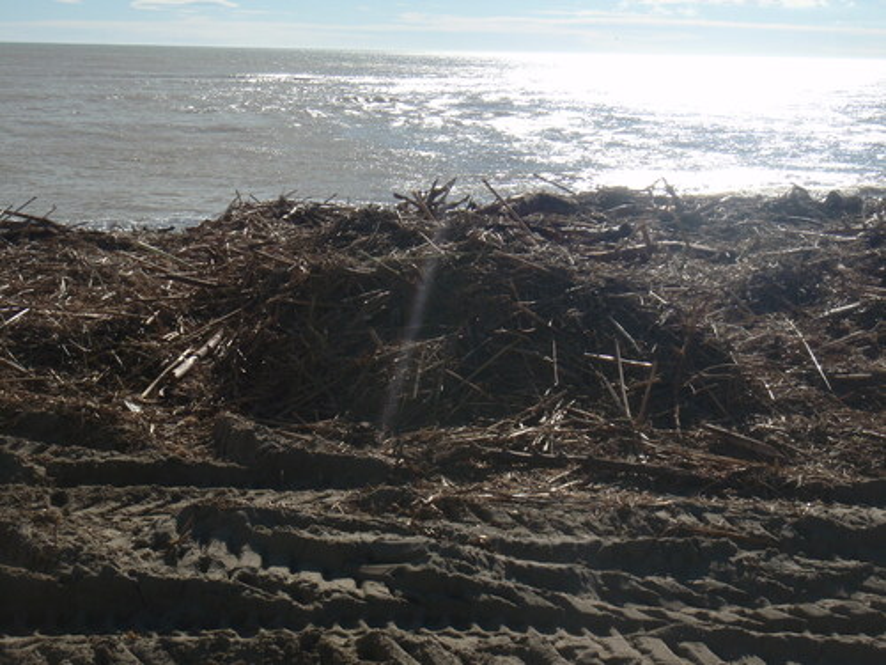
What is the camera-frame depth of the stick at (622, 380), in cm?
525.6
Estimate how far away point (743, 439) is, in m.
4.891
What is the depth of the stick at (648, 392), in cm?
520.3
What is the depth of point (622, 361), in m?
5.512
